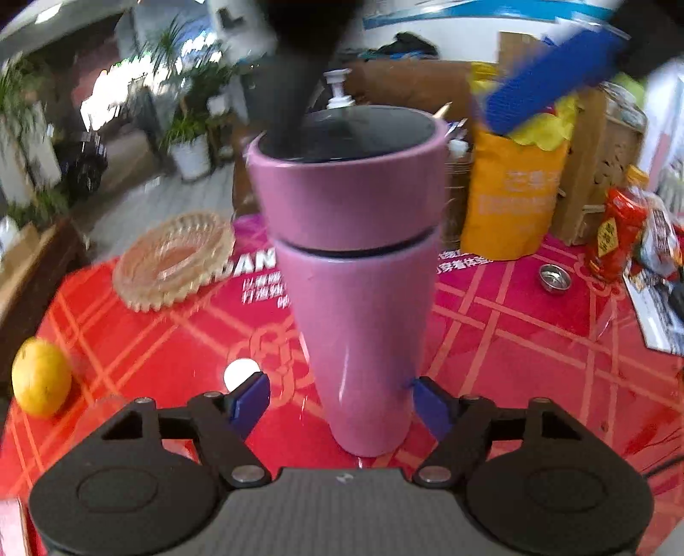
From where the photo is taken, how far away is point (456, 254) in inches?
15.38

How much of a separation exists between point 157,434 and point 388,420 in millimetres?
139

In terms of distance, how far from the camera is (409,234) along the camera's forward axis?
9.0 cm

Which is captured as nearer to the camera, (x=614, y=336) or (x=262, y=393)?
(x=262, y=393)

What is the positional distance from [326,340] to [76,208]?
12.732 feet

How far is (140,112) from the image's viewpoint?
92.17 inches

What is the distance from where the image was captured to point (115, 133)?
2354 millimetres

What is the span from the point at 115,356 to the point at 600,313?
0.61 meters

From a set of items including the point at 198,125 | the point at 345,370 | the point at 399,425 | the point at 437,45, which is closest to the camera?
the point at 345,370

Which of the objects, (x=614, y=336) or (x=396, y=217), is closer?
(x=396, y=217)

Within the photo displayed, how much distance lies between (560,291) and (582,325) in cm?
4.9

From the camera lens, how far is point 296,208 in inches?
3.35

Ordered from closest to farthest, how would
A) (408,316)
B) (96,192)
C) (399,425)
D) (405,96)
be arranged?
(408,316) → (399,425) → (405,96) → (96,192)

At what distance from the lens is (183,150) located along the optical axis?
2.37 m

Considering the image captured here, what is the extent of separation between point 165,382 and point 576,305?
1.575 ft

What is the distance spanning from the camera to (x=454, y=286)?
0.35 meters

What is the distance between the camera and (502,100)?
0.08m

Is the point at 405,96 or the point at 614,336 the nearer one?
the point at 614,336

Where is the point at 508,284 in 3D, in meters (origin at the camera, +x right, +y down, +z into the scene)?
(0.201, -0.024, 0.349)

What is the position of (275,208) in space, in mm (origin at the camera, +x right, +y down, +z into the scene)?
(-20, -28, 90)

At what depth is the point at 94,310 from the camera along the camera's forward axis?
393 mm

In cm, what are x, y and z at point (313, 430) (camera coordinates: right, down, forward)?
(-2.4, 10.7, 25.6)

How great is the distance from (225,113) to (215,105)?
13.1 cm
